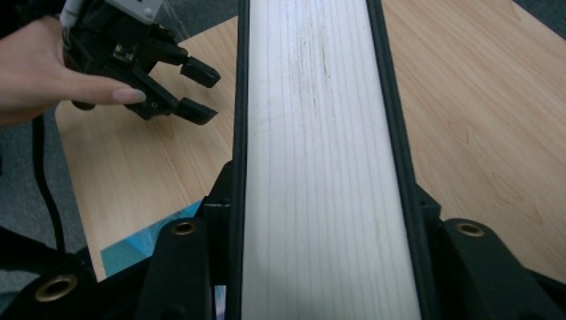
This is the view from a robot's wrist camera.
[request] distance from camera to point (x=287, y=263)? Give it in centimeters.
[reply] 6.5 cm
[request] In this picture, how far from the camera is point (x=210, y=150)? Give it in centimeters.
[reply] 33.7 cm
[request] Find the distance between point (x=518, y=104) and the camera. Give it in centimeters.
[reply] 32.1 cm
